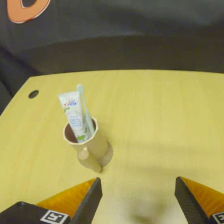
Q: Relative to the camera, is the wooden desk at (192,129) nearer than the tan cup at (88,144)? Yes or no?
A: No
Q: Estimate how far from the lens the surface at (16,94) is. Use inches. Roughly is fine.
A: 27
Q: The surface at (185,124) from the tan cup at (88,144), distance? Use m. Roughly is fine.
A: 0.28
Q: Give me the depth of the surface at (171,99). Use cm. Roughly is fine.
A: 47
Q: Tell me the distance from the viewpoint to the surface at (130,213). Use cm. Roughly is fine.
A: 27
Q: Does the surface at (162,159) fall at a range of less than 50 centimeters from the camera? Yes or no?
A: Yes
